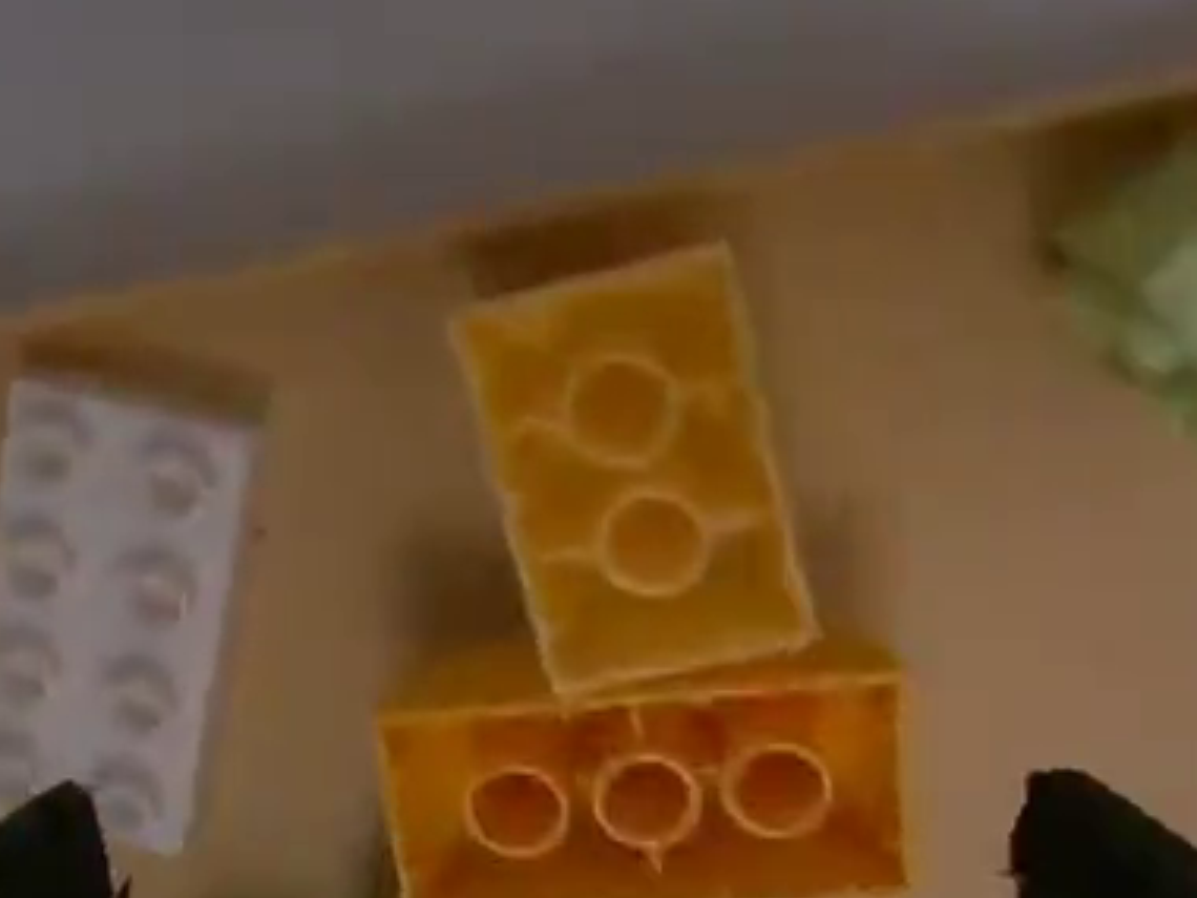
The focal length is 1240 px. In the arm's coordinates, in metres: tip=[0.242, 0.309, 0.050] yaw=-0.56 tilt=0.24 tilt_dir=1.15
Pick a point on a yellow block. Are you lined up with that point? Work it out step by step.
Yellow block: pixel (637, 480)
Spot straight below the gripper: (581, 600)
Gap right in the image: about 0.006 m
Gap up in the image: about 0.015 m
Image right, in the arm's axes = (cos(yaw), sin(yaw)) = (cos(-0.56), sin(-0.56)) = (0.847, -0.531)
Image up, in the arm's axes = (-sin(yaw), cos(yaw)) = (0.531, 0.847)
Move = gap right * image right + gap up * image up = 0.006 * (0.847, -0.531) + 0.015 * (0.531, 0.847) = (0.013, 0.010) m
Target = tip + move = (0.242, 0.309) + (0.013, 0.010) = (0.255, 0.319) m
Distance to move = sqrt(0.013^2 + 0.010^2) = 0.016 m
Lined up (within 0.02 m)? 0.016 < 0.02, so yes
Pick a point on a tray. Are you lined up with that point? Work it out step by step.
Tray: pixel (962, 518)
Spot straight below the gripper: (581, 600)
Gap right in the image: about 0.051 m
Gap up in the image: about 0.002 m
Image right, in the arm's axes = (cos(yaw), sin(yaw)) = (cos(-0.56), sin(-0.56)) = (0.847, -0.531)
Image up, in the arm's axes = (-sin(yaw), cos(yaw)) = (0.531, 0.847)
Move = gap right * image right + gap up * image up = 0.051 * (0.847, -0.531) + 0.002 * (0.531, 0.847) = (0.044, -0.025) m
Target = tip + move = (0.242, 0.309) + (0.044, -0.025) = (0.286, 0.284) m
Distance to move = sqrt(0.044^2 + (-0.025)^2) = 0.051 m
Lined up (within 0.02 m)? 0.051 >= 0.02, so no
